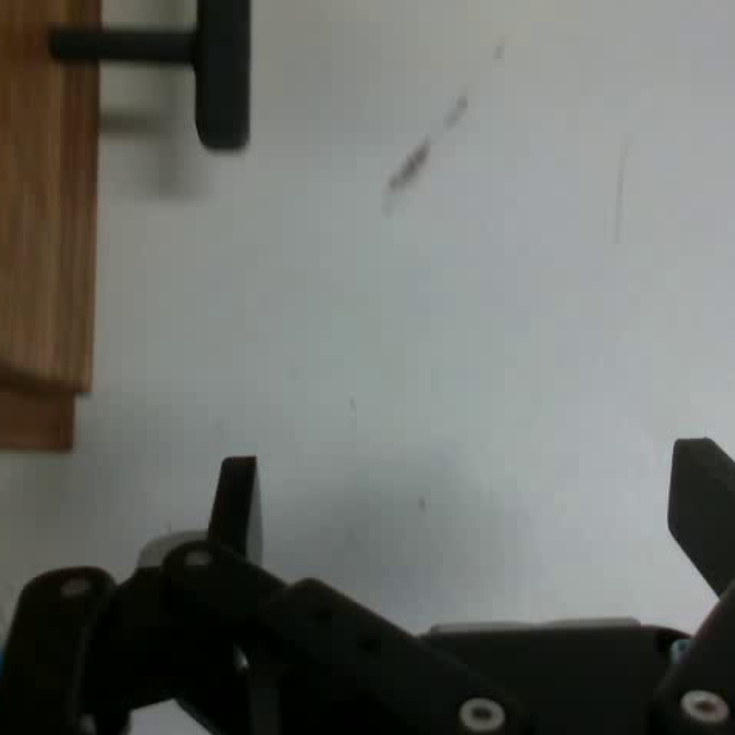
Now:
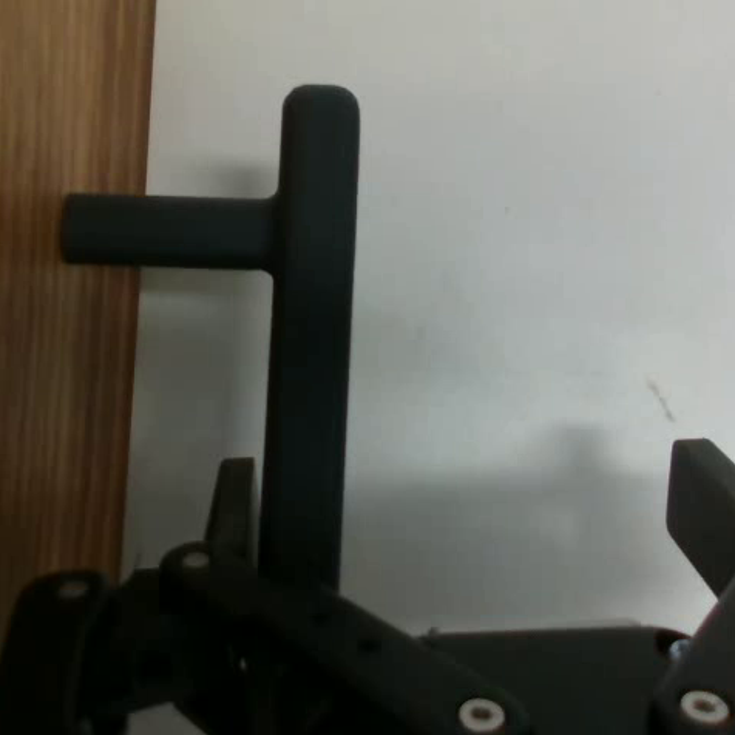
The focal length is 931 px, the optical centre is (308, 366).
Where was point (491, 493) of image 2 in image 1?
out of view
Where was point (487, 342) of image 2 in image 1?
out of view
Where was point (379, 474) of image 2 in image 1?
out of view
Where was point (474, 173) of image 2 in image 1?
out of view
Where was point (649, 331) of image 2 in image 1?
out of view
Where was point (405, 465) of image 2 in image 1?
out of view
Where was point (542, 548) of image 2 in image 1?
out of view
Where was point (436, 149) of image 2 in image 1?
out of view
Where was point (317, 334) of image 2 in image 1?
out of view
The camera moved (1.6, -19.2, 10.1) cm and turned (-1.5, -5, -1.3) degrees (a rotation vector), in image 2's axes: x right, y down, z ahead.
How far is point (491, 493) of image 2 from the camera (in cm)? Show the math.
Same point in image 1: out of view, so can't triangulate
Depth ≈ 21.8 cm
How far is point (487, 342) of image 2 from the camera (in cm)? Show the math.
Same point in image 1: out of view, so can't triangulate
Depth ≈ 22.2 cm
